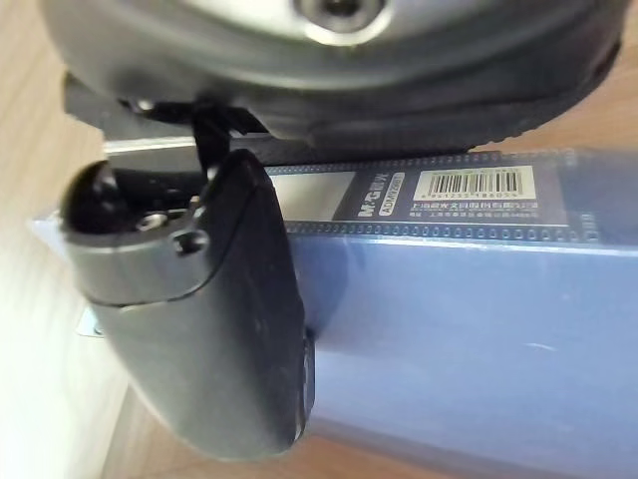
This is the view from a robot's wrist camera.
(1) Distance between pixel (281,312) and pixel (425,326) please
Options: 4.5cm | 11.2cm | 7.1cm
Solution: 4.5cm
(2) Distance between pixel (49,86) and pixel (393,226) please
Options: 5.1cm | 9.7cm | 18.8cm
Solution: 18.8cm
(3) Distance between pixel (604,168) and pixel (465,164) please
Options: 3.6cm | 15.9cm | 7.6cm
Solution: 3.6cm
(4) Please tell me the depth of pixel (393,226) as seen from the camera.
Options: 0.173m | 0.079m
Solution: 0.079m
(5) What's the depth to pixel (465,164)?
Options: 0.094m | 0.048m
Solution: 0.094m
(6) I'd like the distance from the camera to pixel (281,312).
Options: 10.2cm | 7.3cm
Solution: 7.3cm
